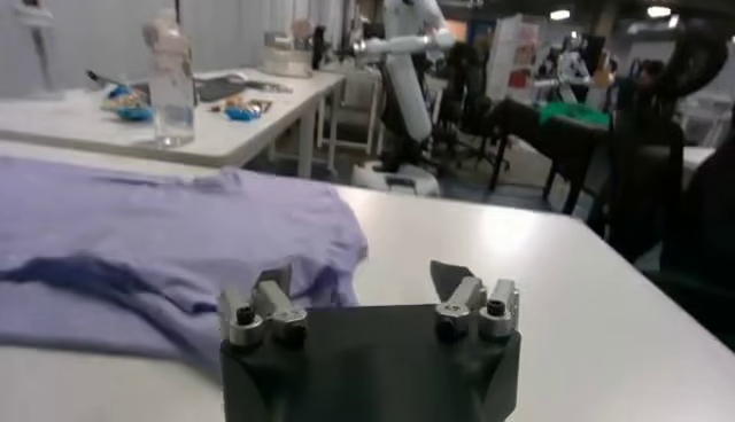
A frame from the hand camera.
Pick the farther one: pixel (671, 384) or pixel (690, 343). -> pixel (690, 343)
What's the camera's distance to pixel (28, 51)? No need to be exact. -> It's about 0.85 meters away.
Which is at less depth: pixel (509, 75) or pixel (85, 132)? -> It looks like pixel (85, 132) is nearer.
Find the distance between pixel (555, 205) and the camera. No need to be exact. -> I'd say 3.07 meters.
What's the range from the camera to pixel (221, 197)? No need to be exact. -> Estimated at 0.50 meters.
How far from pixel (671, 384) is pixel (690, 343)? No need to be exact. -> Looks like 0.08 meters.
